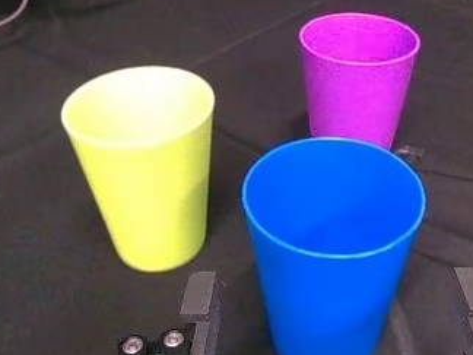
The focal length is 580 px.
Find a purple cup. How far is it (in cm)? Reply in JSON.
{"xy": [362, 48], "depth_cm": 34.3}
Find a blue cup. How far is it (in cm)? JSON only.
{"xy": [333, 205], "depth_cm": 24.1}
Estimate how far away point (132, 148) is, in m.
0.221
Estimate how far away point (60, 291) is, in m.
0.262
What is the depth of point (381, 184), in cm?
22.5
